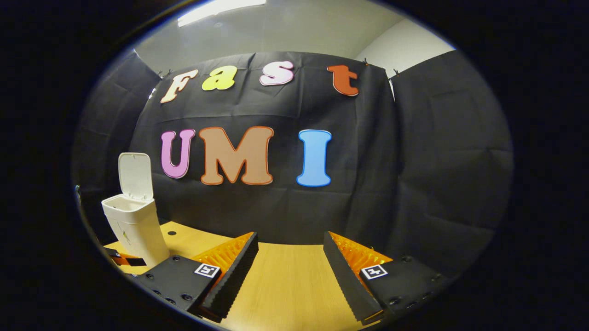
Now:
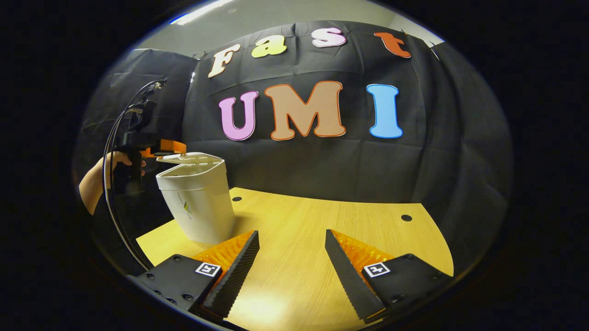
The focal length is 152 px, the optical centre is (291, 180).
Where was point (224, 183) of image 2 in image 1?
[155, 220]
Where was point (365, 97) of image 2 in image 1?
[296, 144]
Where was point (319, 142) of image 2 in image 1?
[247, 188]
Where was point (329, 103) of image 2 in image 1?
[258, 151]
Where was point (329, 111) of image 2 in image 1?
[257, 159]
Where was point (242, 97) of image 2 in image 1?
[181, 134]
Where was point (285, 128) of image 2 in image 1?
[214, 173]
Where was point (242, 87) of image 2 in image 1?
[183, 122]
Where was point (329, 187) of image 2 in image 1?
[255, 232]
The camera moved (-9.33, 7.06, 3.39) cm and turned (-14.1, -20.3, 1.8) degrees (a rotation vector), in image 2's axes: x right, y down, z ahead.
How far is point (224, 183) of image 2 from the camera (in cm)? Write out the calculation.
Match in image 1: (155, 220)
Lens distortion: too large to triangulate
Depth by eye ≈ 47.0 cm
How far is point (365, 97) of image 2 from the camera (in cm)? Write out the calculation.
Match in image 1: (296, 144)
Lens distortion: too large to triangulate
Depth by eye ≈ 49.9 cm
